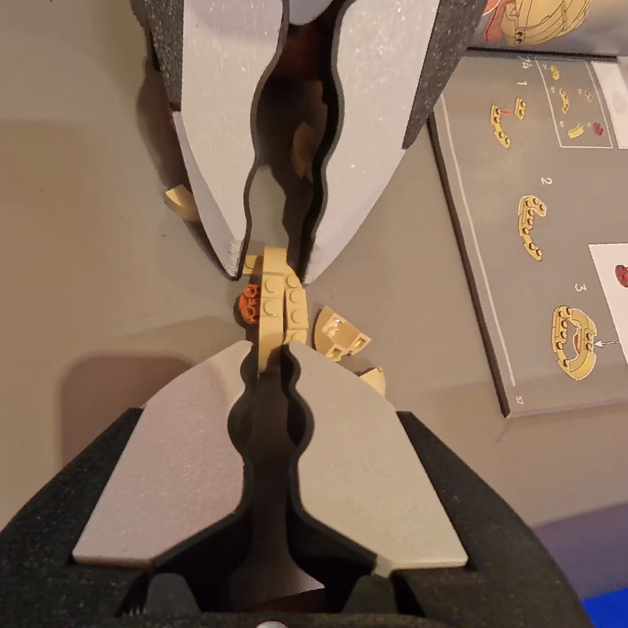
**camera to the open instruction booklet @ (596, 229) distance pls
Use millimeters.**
~219 mm

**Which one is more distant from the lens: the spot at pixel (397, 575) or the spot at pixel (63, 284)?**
the spot at pixel (63, 284)

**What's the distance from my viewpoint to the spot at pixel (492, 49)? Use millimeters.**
~241 mm

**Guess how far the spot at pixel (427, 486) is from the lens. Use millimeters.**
~75 mm

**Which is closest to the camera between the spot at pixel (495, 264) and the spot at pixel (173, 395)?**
the spot at pixel (173, 395)

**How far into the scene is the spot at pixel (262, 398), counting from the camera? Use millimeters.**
~144 mm

